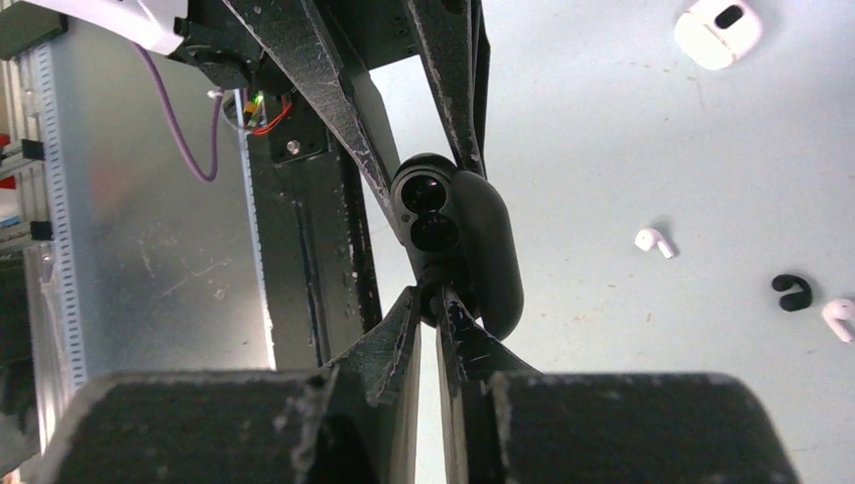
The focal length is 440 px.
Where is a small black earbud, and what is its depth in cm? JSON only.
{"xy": [797, 301], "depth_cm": 31.0}
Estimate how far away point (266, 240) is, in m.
0.49
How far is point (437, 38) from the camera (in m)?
0.12
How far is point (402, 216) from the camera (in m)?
0.15
